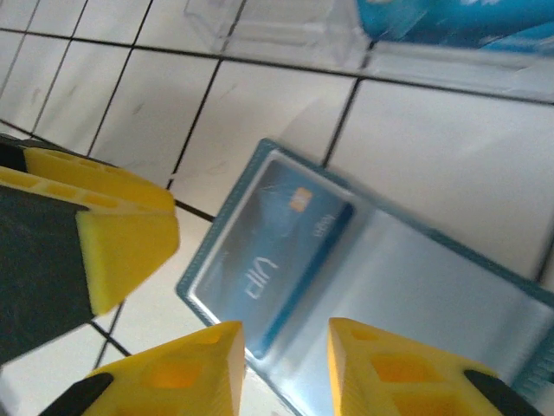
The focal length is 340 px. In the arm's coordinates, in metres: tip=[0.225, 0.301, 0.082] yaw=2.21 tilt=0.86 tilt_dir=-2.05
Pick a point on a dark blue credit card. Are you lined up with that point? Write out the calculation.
Dark blue credit card: at (291, 221)
Going straight down, the gripper lands at: (355, 326)
Gap right in the image ≈ -0.025 m
Gap up in the image ≈ 0.050 m
Image right, in the arm's axes = (cos(yaw), sin(yaw)) = (cos(2.21), sin(2.21)) = (-0.597, 0.803)
Image up, in the arm's axes = (-sin(yaw), cos(yaw)) = (-0.803, -0.597)
Move = gap right × image right + gap up × image up = -0.025 × (-0.597, 0.803) + 0.050 × (-0.803, -0.597) = (-0.025, -0.050) m
Target = tip + move = (0.225, 0.301) + (-0.025, -0.050) = (0.200, 0.251) m
Distance to move = √((-0.025)² + (-0.050)²) = 0.056 m
Lined up (within 0.02 m)? 0.056 ≥ 0.02, so no
